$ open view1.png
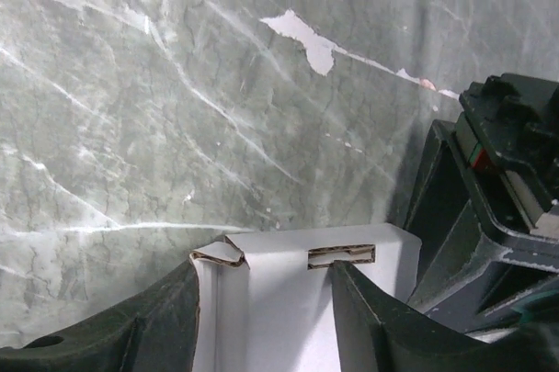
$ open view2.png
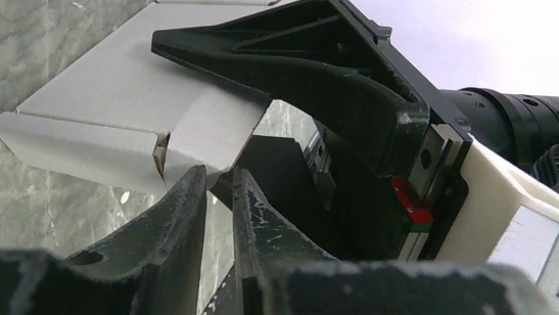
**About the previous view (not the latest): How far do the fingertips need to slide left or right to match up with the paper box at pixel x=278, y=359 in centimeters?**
0.4 right

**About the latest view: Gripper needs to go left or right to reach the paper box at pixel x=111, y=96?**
left

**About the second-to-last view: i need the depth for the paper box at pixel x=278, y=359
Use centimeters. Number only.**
14.9

